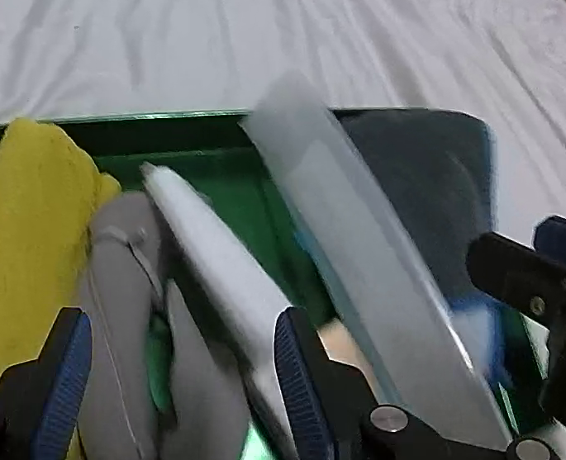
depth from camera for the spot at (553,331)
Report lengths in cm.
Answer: 12
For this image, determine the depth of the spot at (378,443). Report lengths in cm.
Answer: 8
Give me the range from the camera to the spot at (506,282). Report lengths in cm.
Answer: 15
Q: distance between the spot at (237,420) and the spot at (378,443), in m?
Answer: 0.13
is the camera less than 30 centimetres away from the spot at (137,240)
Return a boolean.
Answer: True
